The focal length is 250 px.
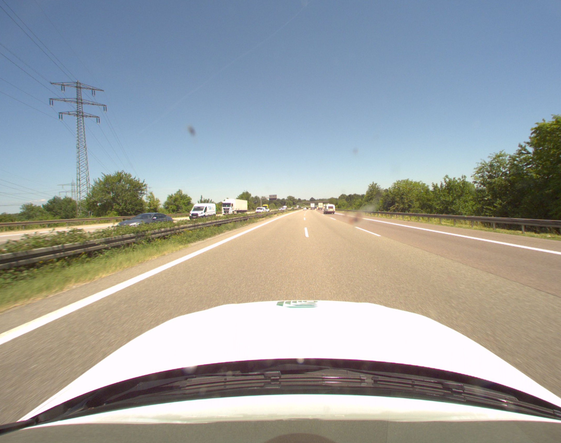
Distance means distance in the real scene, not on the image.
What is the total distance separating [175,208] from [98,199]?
57.4ft

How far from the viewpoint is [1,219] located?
25.1 metres

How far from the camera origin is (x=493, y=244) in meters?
9.26

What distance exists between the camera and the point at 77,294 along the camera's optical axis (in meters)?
4.92

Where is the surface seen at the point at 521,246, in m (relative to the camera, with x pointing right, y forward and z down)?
(8.60, 8.61, 0.89)

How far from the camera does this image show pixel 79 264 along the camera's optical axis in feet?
22.6

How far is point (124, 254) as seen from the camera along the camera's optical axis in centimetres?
846

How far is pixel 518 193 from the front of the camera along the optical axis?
683 inches

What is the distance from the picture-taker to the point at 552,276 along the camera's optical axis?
16.6 ft

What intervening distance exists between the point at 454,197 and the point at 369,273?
2699 centimetres

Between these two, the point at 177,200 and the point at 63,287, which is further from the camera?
the point at 177,200

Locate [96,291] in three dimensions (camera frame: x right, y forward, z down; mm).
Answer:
(-3461, 5097, 1303)

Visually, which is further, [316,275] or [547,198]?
[547,198]

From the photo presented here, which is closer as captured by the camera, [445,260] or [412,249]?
[445,260]

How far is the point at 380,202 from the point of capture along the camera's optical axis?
5354cm

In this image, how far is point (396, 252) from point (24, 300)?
29.4ft

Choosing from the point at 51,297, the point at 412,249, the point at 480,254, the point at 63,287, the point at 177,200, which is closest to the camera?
the point at 51,297

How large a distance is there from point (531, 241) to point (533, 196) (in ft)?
28.3

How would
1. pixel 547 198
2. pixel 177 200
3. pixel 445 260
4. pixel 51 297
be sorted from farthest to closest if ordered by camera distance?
pixel 177 200
pixel 547 198
pixel 445 260
pixel 51 297

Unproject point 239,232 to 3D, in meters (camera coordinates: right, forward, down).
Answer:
(-2.55, 16.18, 0.67)

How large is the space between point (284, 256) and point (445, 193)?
86.6 ft

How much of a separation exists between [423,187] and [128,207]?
254ft

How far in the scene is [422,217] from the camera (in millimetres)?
27646
